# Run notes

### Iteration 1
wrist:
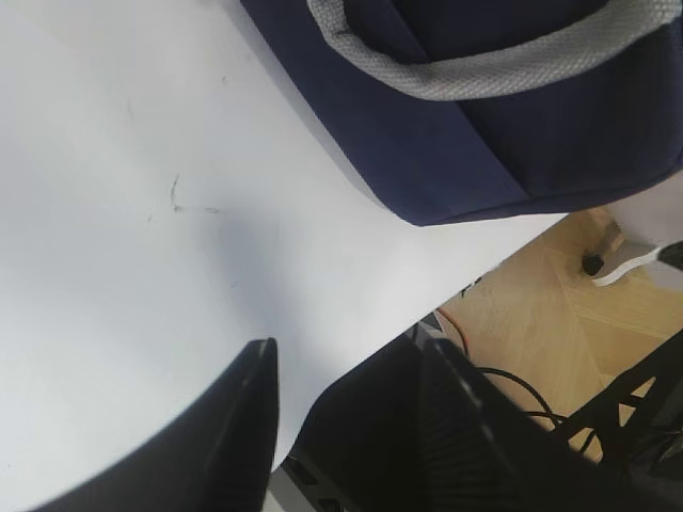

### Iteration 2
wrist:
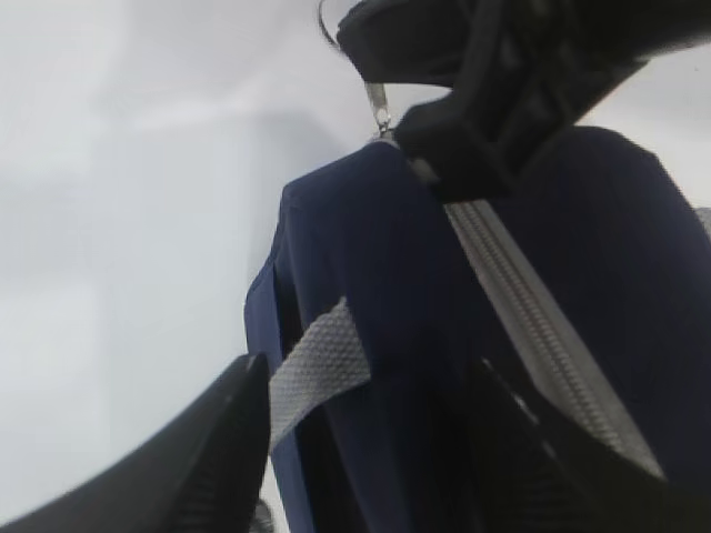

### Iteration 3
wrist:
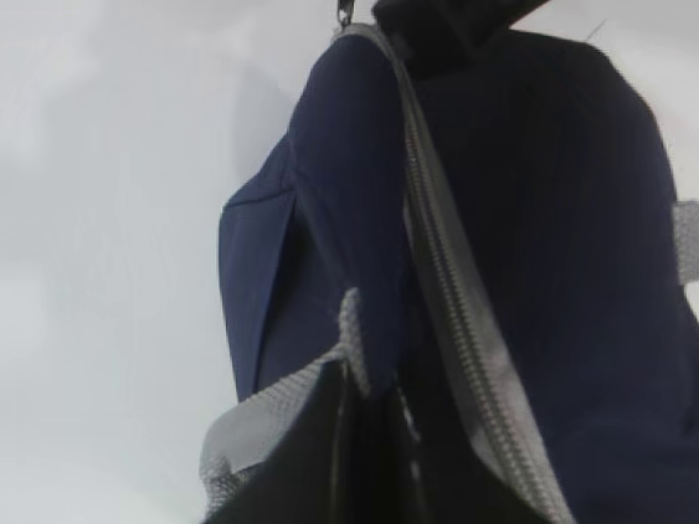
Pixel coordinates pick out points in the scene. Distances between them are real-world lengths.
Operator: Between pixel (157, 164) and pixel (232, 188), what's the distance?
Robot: 5.2 cm.
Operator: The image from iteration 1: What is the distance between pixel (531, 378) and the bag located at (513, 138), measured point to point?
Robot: 126.8 cm.
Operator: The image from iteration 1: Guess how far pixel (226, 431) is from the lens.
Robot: 7.9 cm.
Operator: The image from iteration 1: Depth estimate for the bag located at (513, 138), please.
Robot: 20.4 cm.
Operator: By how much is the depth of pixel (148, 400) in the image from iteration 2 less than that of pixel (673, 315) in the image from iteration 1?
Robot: 116.0 cm.
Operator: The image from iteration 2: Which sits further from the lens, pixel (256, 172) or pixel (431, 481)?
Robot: Pixel (256, 172).
